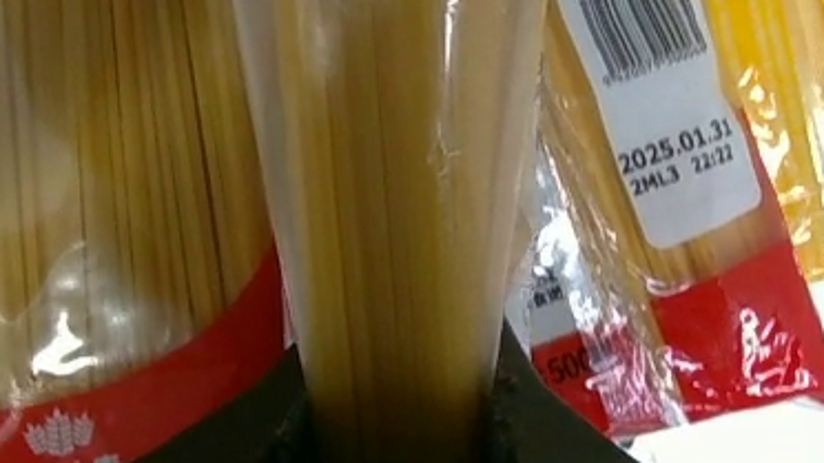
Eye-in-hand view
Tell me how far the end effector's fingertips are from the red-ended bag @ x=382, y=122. 6.1 cm.
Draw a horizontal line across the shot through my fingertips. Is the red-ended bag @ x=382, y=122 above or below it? Above.
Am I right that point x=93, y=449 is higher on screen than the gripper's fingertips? No.
